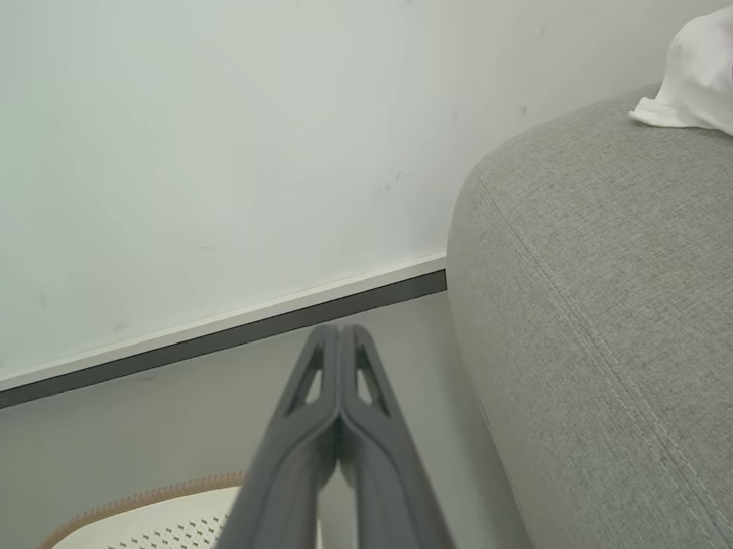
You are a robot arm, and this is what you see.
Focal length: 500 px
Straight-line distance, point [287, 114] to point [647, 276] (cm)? 49.8 cm
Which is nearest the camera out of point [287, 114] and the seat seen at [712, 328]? the seat seen at [712, 328]
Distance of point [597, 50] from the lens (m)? 0.631 m
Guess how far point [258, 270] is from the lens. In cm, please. 76.8 cm
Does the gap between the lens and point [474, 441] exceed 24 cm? yes
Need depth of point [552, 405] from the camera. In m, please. 0.268 m
